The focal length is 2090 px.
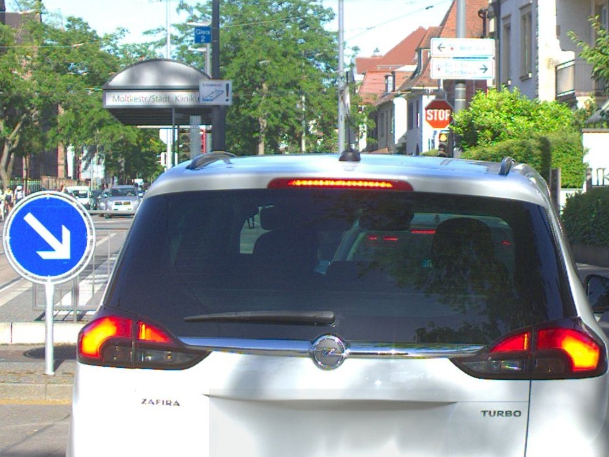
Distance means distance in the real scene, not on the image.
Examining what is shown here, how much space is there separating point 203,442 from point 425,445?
669mm

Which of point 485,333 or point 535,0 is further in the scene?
point 535,0

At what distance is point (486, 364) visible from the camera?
20.6ft

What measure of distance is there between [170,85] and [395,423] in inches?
998

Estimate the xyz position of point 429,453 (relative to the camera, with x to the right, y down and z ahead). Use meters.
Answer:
(0.36, 0.65, 6.08)

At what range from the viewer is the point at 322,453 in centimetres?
625

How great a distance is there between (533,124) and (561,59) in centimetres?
1046

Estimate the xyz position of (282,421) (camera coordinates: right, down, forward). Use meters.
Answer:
(-0.07, 0.58, 6.39)

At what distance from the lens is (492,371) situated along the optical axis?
6.21m

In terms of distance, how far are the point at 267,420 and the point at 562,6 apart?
61.4m

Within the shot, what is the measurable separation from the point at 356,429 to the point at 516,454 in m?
0.48

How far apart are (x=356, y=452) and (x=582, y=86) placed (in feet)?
201

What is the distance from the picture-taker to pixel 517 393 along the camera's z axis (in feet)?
20.4

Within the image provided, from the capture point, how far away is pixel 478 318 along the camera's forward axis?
623 cm

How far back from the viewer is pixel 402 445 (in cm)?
636

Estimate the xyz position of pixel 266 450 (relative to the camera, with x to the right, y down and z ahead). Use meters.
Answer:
(-0.11, 0.67, 6.37)

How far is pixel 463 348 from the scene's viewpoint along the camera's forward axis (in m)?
6.28

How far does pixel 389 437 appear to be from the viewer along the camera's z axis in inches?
250

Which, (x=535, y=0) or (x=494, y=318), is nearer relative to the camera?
(x=494, y=318)

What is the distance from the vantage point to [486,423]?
20.5 feet
